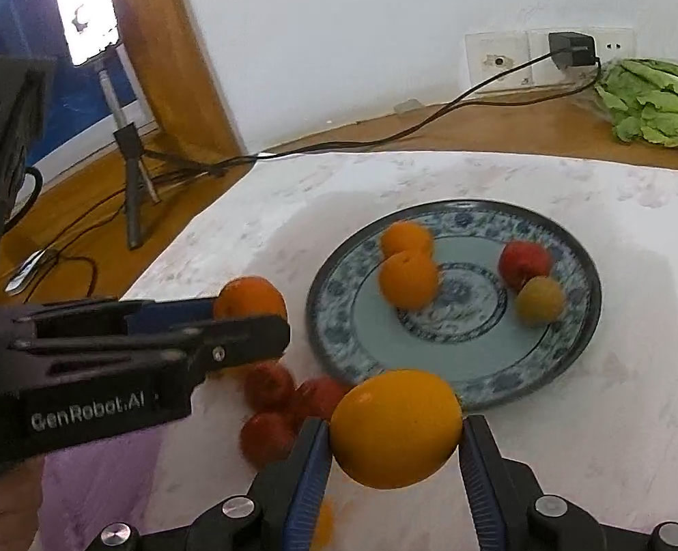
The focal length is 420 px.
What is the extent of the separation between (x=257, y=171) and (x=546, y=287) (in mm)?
400

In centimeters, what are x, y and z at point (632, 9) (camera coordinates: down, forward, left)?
(-41.4, 41.5, -40.5)

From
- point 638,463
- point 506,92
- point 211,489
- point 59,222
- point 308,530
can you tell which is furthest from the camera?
point 59,222

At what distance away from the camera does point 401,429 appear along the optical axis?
0.333 feet

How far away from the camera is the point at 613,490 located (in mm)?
137

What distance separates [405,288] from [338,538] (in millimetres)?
139

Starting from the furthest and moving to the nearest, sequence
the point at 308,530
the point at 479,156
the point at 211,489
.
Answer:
the point at 479,156
the point at 211,489
the point at 308,530

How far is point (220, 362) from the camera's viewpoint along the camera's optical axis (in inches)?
5.81

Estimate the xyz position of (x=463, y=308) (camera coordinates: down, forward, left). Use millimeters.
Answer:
(19, 241, -73)

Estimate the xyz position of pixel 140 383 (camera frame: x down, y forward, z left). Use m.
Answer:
(0.027, 0.102, 0.054)

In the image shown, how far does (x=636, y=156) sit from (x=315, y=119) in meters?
0.407

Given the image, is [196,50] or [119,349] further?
[196,50]

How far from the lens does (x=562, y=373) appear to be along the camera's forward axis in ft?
0.623

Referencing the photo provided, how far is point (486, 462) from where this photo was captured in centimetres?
8.7

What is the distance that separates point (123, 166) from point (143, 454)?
49.5cm

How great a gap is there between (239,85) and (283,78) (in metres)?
0.060

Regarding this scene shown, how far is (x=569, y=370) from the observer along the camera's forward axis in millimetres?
190

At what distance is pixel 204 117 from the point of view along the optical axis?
53.0 cm

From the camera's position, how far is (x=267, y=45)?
1.604ft

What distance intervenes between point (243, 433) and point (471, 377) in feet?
0.390

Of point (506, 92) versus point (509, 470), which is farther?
point (506, 92)

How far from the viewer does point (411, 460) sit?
10.0 cm

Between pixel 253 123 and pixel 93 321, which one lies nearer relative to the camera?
pixel 93 321
